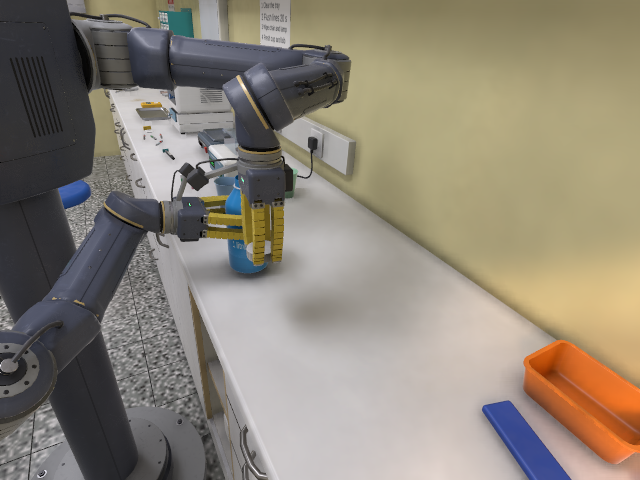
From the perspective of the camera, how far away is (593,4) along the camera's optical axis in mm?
572

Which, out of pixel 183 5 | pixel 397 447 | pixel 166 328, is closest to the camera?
pixel 397 447

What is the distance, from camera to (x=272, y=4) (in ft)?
4.883

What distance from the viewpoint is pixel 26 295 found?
75.0 cm

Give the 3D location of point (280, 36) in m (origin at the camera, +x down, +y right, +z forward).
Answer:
(-0.798, -0.155, 1.482)

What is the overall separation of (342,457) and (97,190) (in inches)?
134.34

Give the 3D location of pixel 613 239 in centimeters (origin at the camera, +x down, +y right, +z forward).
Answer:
(-0.1, 47.4, 61.0)

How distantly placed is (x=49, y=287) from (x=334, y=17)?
1.048 m

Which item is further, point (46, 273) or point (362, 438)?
point (46, 273)

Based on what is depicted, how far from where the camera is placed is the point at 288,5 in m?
1.379

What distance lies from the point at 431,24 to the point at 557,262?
1.879 feet

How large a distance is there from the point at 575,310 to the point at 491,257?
187 mm

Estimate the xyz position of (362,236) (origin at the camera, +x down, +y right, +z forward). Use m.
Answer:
(-0.010, 0.116, 1.030)

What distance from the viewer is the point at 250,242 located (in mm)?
651

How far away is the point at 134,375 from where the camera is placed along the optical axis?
1.621m

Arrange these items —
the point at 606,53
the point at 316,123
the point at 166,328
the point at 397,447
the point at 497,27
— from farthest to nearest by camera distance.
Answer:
the point at 166,328 > the point at 316,123 > the point at 497,27 > the point at 606,53 > the point at 397,447

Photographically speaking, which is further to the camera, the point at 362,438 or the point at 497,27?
the point at 497,27

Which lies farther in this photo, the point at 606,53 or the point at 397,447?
the point at 606,53

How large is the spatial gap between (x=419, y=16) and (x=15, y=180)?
2.868ft

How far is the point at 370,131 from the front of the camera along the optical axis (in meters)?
1.107

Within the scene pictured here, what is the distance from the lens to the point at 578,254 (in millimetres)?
663

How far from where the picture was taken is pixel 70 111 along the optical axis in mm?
682

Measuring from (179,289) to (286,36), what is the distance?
3.345ft
